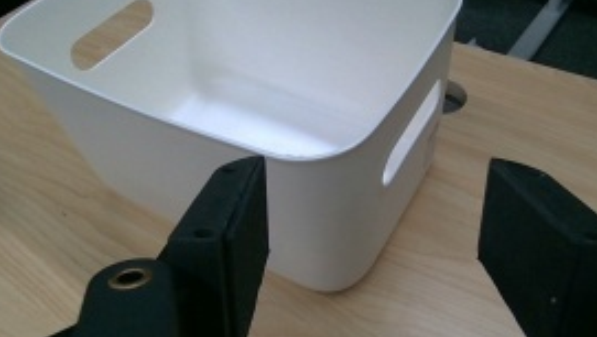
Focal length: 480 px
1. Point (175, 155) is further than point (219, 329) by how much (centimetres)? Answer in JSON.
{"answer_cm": 18.5}
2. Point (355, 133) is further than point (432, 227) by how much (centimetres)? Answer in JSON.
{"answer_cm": 6.3}
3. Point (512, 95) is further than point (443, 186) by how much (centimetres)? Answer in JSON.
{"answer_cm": 5.7}
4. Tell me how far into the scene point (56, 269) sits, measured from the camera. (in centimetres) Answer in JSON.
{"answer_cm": 36.9}
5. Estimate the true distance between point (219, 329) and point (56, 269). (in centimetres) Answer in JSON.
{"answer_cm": 33.9}
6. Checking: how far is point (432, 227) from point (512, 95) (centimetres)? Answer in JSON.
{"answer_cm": 16.8}
